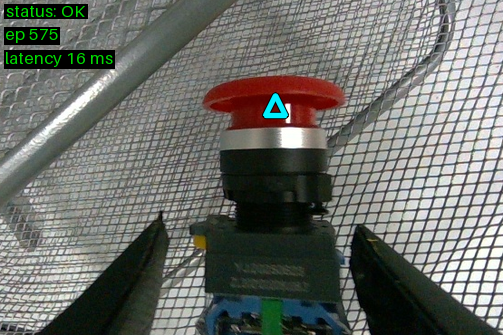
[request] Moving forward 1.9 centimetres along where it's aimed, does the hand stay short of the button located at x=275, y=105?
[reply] nope
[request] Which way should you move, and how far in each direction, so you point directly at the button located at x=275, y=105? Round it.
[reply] right: 1 centimetre, up: 3 centimetres
